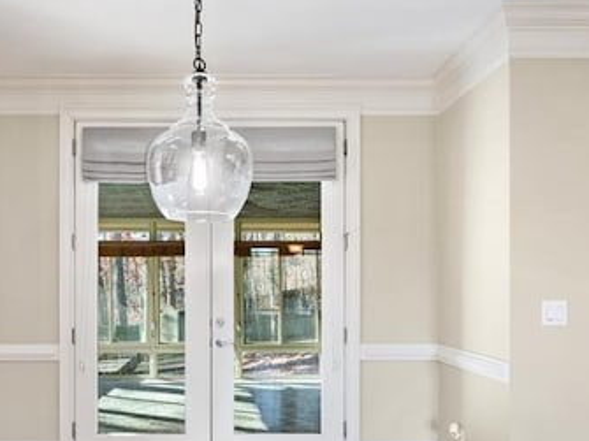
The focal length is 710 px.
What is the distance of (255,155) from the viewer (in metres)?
4.65

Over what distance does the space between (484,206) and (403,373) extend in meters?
1.33

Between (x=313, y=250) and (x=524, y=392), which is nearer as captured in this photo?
(x=524, y=392)

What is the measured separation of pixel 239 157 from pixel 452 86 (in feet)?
8.47

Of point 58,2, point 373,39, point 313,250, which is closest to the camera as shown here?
point 58,2

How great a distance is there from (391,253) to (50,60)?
244 centimetres

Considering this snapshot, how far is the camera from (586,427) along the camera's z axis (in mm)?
3563

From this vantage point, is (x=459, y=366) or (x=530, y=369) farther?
(x=459, y=366)

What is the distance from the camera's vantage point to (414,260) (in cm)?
472

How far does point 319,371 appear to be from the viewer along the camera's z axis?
465cm

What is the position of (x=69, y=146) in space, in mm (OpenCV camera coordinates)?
(-1457, -479, 4526)

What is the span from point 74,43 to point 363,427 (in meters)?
2.94

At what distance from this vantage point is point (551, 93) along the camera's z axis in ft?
12.1

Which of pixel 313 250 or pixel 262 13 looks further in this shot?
pixel 313 250

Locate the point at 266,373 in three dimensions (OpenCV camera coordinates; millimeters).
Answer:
(-186, 1005, 4615)

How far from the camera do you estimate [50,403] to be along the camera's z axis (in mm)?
4402

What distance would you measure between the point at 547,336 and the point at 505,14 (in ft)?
5.14

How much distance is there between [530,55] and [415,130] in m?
1.19

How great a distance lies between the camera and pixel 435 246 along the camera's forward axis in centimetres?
472

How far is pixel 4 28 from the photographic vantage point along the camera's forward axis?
366 cm

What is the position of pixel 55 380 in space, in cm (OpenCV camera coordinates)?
(-155, 104, 442)

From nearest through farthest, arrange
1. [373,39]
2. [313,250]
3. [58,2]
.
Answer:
[58,2], [373,39], [313,250]

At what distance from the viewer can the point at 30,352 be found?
441 centimetres
